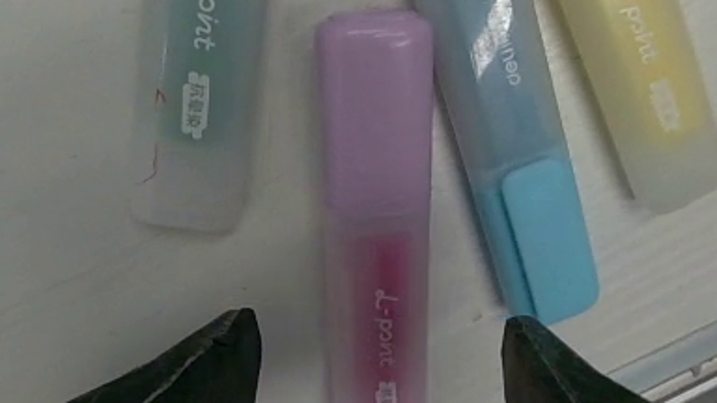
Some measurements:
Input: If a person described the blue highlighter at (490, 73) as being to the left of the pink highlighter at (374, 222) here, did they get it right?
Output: no
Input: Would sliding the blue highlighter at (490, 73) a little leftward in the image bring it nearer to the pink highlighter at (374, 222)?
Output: yes
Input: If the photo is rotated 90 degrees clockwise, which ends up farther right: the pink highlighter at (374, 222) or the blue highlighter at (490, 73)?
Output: the blue highlighter
